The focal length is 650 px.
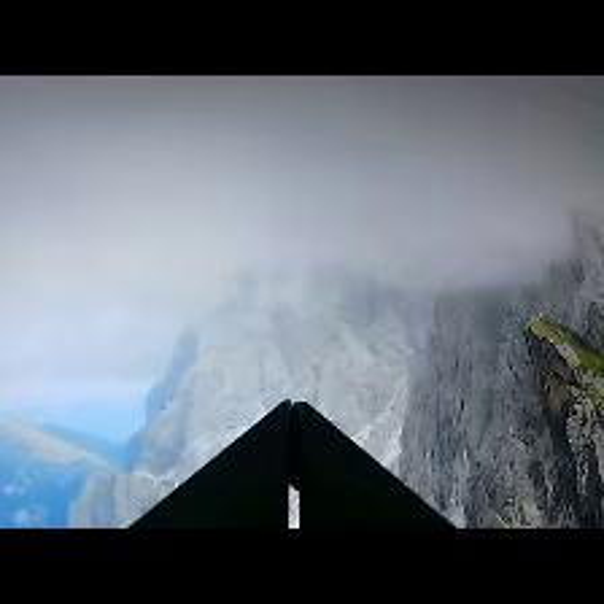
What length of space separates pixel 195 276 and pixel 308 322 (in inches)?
4.31

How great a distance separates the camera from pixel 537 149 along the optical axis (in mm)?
676

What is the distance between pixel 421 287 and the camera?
0.609 meters

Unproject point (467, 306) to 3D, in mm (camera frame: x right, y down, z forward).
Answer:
(174, -8, 609)

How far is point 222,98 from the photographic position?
64.0 centimetres

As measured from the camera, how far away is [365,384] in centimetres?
56.9

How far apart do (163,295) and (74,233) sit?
0.321ft

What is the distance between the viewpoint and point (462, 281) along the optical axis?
0.616 meters

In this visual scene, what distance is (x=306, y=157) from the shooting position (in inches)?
24.98

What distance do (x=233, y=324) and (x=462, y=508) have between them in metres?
0.249

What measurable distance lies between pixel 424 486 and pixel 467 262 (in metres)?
0.218

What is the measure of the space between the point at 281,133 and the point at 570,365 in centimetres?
35.2

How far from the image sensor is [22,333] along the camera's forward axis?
54.3 centimetres

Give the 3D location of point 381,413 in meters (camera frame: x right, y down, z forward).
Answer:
(0.085, 0.086, 0.562)

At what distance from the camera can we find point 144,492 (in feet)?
1.691

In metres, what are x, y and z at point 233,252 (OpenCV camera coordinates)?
(-0.046, -0.057, 0.594)

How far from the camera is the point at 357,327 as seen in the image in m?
0.587

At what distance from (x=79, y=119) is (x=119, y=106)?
0.133ft
